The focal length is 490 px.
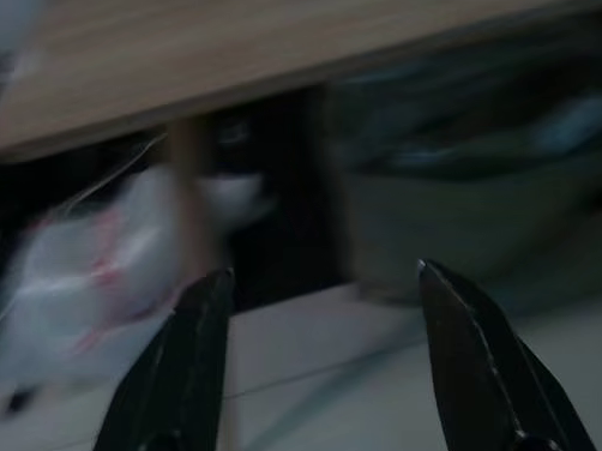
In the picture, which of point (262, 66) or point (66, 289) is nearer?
point (262, 66)

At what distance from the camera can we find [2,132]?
34.0 cm

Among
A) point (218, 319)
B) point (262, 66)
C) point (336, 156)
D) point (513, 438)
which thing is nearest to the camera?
point (513, 438)

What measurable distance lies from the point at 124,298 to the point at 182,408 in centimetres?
84.7

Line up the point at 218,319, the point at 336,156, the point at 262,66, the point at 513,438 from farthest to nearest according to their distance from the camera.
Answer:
the point at 336,156
the point at 262,66
the point at 218,319
the point at 513,438

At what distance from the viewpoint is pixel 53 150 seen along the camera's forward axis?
333 mm

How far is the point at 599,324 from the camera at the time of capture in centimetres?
84.8

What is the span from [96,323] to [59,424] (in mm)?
195

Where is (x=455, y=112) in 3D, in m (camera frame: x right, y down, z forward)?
(0.248, -0.183, 0.786)

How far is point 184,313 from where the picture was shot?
8.8cm

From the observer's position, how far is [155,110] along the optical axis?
13.16 inches

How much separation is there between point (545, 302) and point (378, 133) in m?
0.44

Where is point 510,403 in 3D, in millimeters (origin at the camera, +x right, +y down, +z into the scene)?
(30, 25, 70)

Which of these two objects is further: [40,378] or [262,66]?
[40,378]

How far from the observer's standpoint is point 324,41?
36.4cm

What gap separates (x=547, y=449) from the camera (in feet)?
0.21

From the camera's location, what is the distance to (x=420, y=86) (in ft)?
2.63

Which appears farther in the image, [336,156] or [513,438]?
[336,156]

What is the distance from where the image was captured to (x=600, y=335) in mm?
835

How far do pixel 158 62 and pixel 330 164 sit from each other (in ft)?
1.56

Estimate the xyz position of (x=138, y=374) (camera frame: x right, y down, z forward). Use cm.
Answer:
(-2.6, 2.4, 7.6)

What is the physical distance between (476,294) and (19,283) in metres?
0.94
